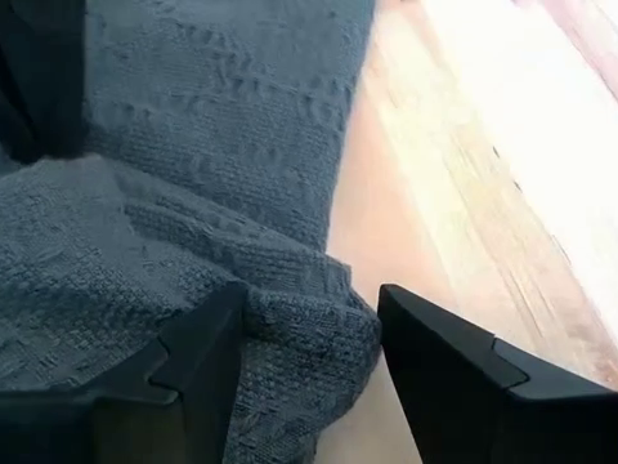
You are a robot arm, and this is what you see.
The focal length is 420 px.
> Depth reading at the spot at column 157, row 151?
[A] 0.195 m
[B] 0.051 m
[C] 0.080 m
[D] 0.124 m
D
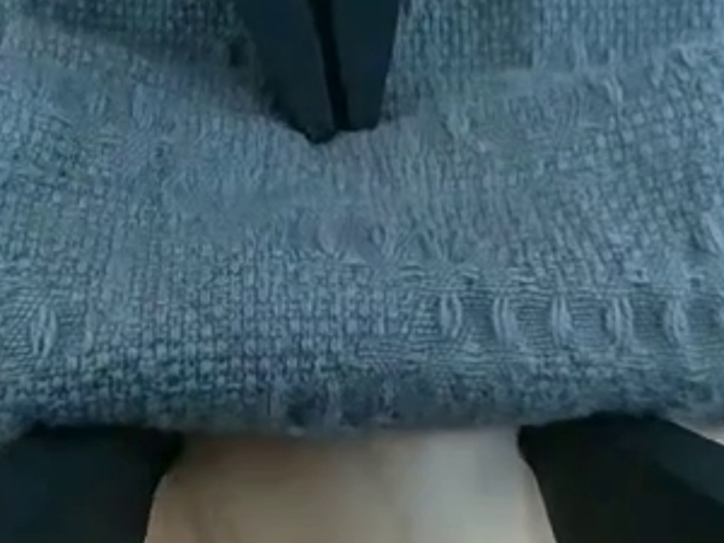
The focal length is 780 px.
> Depth reading at the spot at column 281, row 22?
[A] 0.026 m
[B] 0.099 m
[C] 0.193 m
[D] 0.050 m
B
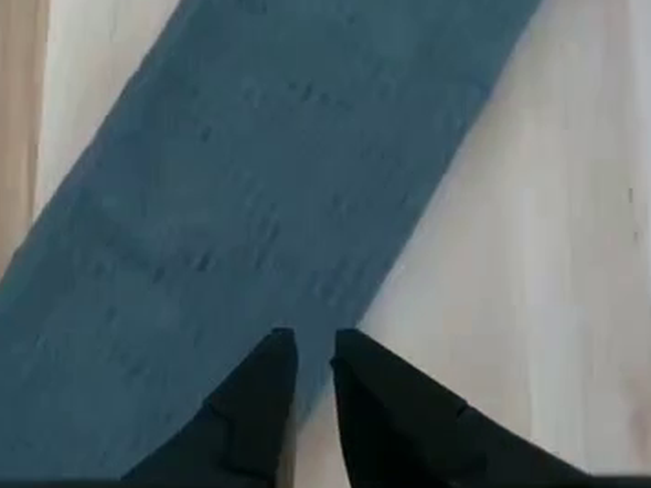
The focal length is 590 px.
> Depth reading at the spot at column 205, row 428?
[A] 0.034 m
[B] 0.066 m
[C] 0.017 m
B
